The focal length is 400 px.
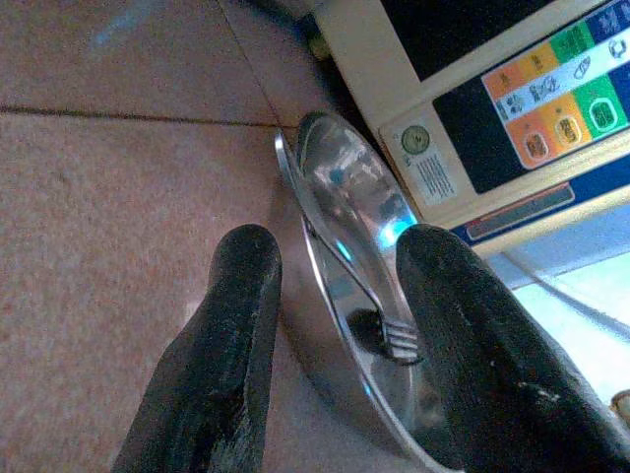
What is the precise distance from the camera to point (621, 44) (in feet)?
0.720

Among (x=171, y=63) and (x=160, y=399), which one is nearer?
(x=160, y=399)

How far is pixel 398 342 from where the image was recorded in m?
0.203

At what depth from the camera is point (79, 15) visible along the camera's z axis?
0.116 m

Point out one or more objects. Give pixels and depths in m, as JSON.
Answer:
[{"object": "fork", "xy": [383, 322], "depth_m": 0.196}]

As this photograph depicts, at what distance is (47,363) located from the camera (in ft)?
0.250

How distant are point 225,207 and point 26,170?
0.209 ft

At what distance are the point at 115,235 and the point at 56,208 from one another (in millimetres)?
15

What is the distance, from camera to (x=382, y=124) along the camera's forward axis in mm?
273

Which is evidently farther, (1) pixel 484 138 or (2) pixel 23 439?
(1) pixel 484 138

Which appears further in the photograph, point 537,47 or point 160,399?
point 537,47

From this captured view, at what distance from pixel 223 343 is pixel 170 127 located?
0.312ft

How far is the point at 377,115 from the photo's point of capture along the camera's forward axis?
0.273m

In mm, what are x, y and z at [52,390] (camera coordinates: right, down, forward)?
(-51, 30, 75)

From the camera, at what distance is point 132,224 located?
10.5 cm

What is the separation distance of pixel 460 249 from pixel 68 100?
106mm

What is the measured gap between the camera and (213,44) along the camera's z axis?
0.177 metres

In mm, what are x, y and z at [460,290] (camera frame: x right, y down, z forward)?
(27, 10, 73)
